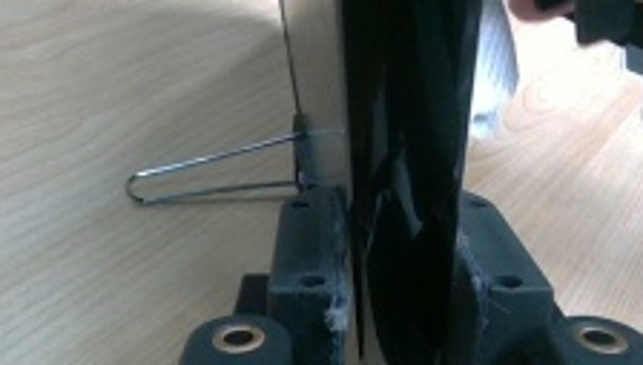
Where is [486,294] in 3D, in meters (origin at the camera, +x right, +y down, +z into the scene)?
(0.020, 0.014, 0.076)

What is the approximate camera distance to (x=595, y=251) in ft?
0.958

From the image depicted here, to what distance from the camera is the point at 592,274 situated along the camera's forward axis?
0.916 ft

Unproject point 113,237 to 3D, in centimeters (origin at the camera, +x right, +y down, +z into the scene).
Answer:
(-7.7, 2.0, 23.1)

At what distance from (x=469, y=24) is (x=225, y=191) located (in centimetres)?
20.7

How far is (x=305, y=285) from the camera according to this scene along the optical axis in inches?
3.23

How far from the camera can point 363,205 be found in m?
0.077

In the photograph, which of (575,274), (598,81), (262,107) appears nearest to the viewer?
(575,274)

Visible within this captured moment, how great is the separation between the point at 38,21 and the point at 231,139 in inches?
4.93

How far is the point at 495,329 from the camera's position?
0.077 meters

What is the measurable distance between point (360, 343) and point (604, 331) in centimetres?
3.4

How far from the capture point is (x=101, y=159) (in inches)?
10.20

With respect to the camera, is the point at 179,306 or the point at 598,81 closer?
the point at 179,306

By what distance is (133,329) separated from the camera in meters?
0.204

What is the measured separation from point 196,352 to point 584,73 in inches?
16.77

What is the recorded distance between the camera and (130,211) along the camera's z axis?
0.795ft

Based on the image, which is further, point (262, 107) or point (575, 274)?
point (262, 107)

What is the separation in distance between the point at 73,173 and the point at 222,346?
20.0 centimetres

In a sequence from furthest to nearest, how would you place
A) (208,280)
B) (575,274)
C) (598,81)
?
(598,81)
(575,274)
(208,280)

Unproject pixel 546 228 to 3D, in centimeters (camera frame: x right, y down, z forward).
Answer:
(10.8, 2.2, 29.7)

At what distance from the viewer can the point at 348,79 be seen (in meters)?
0.068

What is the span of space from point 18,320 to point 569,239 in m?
0.236

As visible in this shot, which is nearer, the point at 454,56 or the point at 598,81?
the point at 454,56
